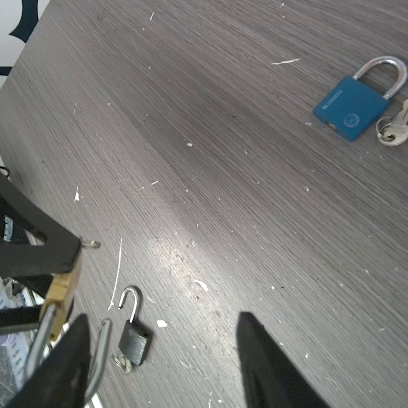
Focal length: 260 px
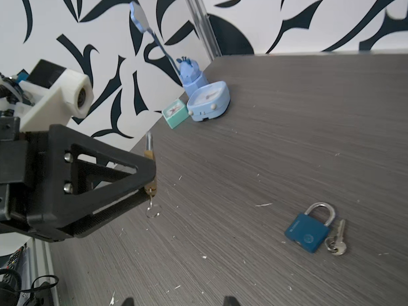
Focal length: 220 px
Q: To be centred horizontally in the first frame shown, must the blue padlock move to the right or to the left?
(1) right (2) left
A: (2) left
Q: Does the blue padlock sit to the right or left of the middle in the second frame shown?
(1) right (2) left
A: (1) right
